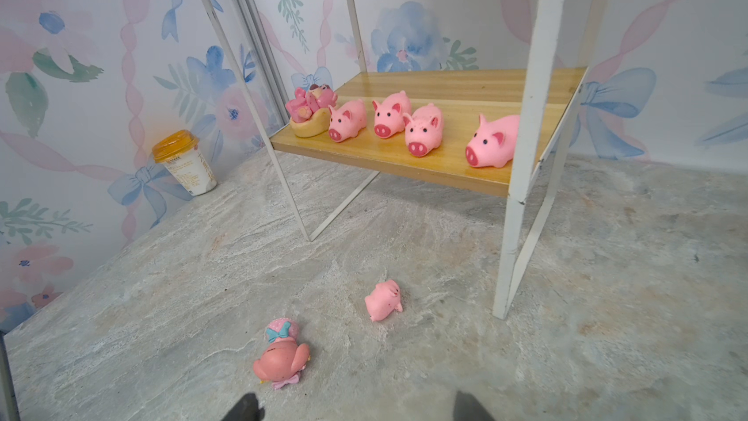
On the screen, to get to the blue bow at (272, 333), which vertical direction does the small pig at (425, 123) need to take?
A: down B: up
A: down
in this photo, which way does the small pig at (425, 123) have to slide to end up at the blue bow at (272, 333): right or left?
A: right B: left
B: left
